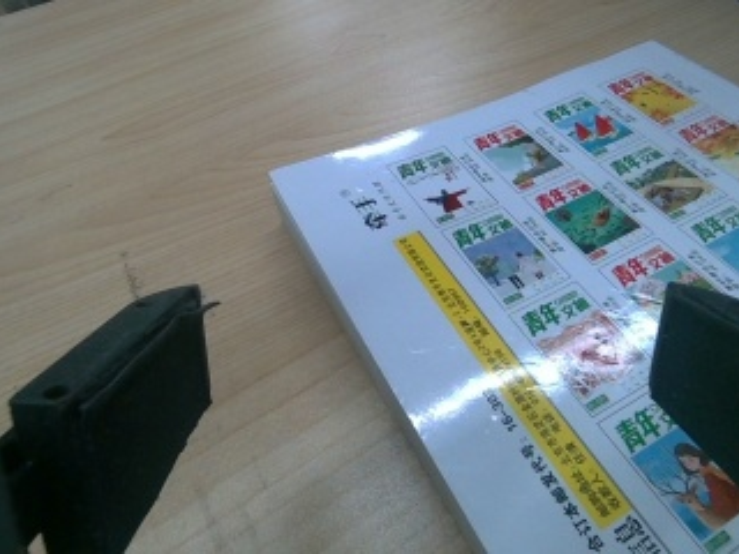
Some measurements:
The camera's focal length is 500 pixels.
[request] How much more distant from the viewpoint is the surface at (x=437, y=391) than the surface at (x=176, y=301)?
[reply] 4.6 cm.
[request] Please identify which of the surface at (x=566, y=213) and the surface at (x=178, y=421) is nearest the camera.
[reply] The surface at (x=178, y=421).
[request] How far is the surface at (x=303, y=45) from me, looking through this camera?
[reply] 27.8 cm.
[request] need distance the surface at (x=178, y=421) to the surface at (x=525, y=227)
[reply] 12.1 cm.
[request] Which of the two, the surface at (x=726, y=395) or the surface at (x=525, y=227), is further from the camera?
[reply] The surface at (x=525, y=227).
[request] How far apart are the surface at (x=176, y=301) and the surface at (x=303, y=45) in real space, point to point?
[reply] 23.6 cm.
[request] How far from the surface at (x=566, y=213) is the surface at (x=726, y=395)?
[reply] 9.7 cm.
